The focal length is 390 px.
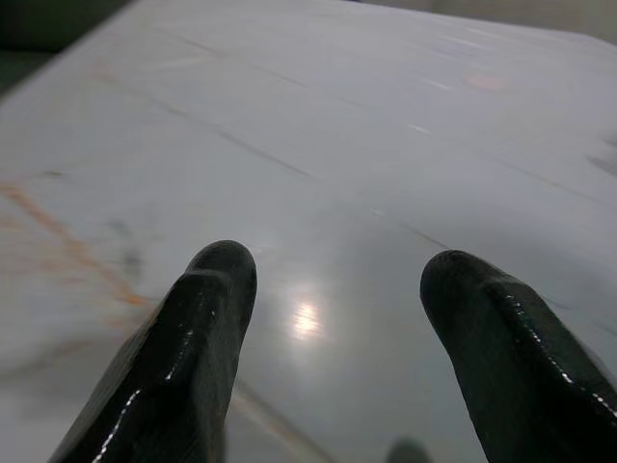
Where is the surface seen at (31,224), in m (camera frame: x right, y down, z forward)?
(-0.116, -0.002, 0.162)

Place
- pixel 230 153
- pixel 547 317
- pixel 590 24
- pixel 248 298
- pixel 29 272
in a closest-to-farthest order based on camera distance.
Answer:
1. pixel 547 317
2. pixel 248 298
3. pixel 29 272
4. pixel 230 153
5. pixel 590 24

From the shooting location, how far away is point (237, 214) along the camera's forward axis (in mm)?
185

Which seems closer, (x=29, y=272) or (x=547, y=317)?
(x=547, y=317)

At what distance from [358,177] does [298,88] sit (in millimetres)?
139

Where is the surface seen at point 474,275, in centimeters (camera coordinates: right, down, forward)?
(3.4, 1.0, 8.4)

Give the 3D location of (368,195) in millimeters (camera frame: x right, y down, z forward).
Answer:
(30, -18, 212)

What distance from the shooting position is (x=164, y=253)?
159mm

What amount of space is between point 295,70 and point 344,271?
25.9cm

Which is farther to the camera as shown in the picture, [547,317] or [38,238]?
[38,238]

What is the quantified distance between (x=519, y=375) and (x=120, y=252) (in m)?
0.144

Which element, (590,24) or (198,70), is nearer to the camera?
(198,70)

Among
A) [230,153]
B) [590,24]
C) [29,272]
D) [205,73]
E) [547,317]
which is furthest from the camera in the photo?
[590,24]

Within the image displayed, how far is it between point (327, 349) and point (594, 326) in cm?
10.9

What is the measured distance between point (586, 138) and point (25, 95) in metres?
0.412

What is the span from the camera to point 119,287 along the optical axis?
14.2 cm

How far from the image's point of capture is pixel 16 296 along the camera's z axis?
0.438ft

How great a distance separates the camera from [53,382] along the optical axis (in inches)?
4.45

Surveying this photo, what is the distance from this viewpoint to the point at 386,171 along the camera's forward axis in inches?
9.22

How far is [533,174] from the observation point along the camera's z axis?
10.10 inches

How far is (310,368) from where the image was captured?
0.126 meters

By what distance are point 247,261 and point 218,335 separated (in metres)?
0.033

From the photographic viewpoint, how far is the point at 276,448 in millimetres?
106
